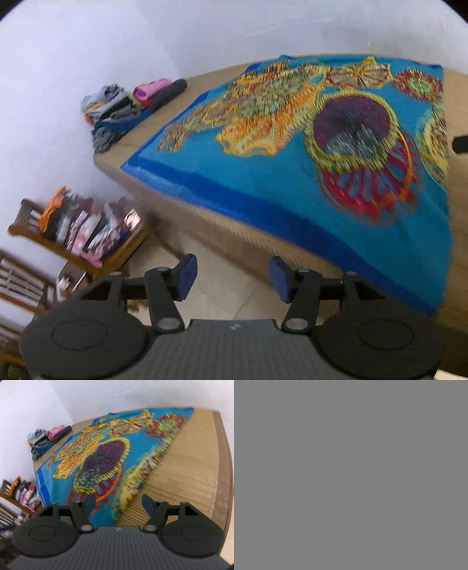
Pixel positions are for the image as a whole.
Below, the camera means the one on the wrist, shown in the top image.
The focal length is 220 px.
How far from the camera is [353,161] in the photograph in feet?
0.947

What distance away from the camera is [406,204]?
21.3cm

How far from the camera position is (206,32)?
92.6 cm

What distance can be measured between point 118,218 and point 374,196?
1.053 m

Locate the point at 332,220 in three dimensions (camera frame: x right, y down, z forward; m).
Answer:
(0.131, 0.019, 0.254)

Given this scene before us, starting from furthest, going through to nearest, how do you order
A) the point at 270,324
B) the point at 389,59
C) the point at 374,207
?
the point at 389,59 → the point at 374,207 → the point at 270,324

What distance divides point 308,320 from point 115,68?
152.4 cm

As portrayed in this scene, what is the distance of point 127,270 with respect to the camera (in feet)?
4.682

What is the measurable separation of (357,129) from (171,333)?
1.326 feet

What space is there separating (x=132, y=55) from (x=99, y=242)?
116.5 centimetres

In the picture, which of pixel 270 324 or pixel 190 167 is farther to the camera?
pixel 190 167

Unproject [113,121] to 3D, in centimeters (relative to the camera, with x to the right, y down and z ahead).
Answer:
(-60.7, -44.1, 97.9)

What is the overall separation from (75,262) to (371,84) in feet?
4.147

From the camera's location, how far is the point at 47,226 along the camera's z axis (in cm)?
73.2

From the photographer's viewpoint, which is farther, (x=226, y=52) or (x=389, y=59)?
(x=226, y=52)

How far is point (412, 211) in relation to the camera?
8.06 inches

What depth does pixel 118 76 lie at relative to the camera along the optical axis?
42.62 inches

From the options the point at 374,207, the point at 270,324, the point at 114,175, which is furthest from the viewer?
the point at 114,175

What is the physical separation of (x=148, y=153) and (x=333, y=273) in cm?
62.7

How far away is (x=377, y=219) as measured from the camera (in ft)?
0.734

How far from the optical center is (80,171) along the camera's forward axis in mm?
1114

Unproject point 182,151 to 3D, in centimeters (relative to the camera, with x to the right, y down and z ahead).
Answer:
(-12.2, -14.0, 55.1)

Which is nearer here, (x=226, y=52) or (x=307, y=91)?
(x=307, y=91)
